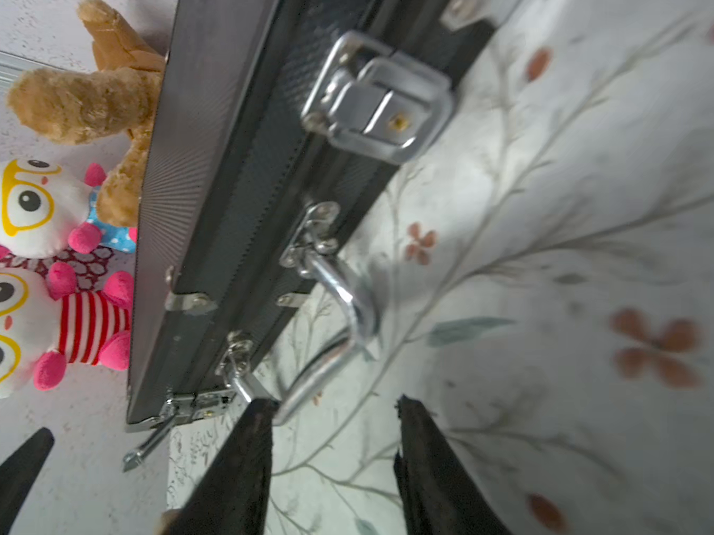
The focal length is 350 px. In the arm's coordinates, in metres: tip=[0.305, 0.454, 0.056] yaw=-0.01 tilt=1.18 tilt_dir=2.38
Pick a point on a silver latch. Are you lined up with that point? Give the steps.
Silver latch: pixel (375, 96)
Going straight down, the gripper lands at: (425, 406)
Gap right in the image: about 0.021 m, after correcting for the viewing angle (in raw pixels, the point is left of the landing spot)
Gap up in the image: about 0.078 m
Image right, in the arm's axes = (cos(yaw), sin(yaw)) = (cos(-0.01), sin(-0.01)) = (1.000, -0.010)
Image up, in the arm's axes = (-sin(yaw), cos(yaw)) = (0.010, 1.000)
Move = gap right * image right + gap up * image up = 0.021 * (1.000, -0.010) + 0.078 * (0.010, 1.000) = (0.022, 0.078) m
Goal = tip + move = (0.305, 0.454) + (0.022, 0.078) = (0.327, 0.532) m
Distance to move = sqrt(0.022^2 + 0.078^2) = 0.081 m
Lined up (within 0.02 m)? 0.081 >= 0.02, so no
